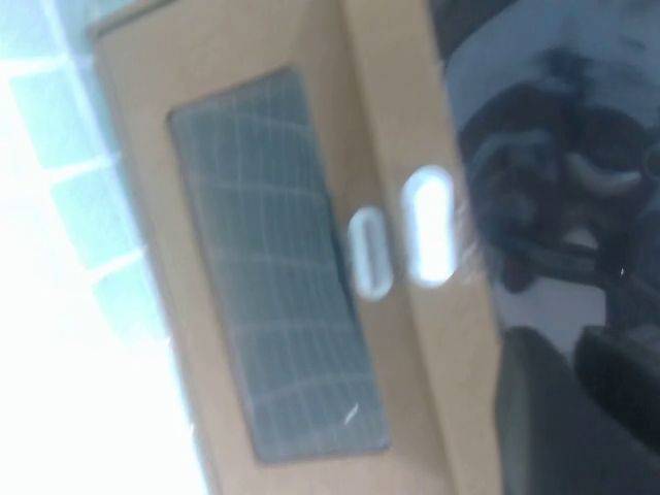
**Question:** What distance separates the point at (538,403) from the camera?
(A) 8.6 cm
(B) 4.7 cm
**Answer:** A

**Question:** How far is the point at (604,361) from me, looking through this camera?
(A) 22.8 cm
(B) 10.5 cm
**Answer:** B

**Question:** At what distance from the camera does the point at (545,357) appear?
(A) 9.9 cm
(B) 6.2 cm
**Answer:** A

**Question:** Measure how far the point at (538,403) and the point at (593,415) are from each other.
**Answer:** 0.7 cm

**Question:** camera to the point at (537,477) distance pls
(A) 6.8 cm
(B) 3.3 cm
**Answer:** A

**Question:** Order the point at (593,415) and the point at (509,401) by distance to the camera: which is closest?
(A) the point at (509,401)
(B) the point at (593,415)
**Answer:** B

